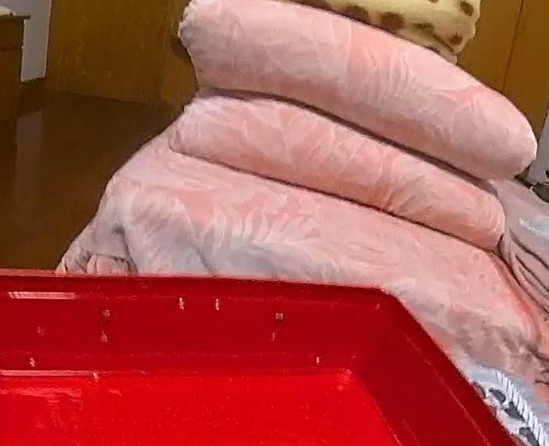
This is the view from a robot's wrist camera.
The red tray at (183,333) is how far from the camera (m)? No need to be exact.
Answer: I'd say 0.27 meters.
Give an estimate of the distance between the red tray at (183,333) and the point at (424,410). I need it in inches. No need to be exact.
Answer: Looks like 6 inches.
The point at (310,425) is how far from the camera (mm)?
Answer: It's about 276 millimeters away.
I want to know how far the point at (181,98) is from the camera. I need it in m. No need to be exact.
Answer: It's 3.57 meters away.
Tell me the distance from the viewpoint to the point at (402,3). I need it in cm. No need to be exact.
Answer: Estimated at 82 centimeters.
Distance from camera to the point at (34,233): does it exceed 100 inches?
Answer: No.
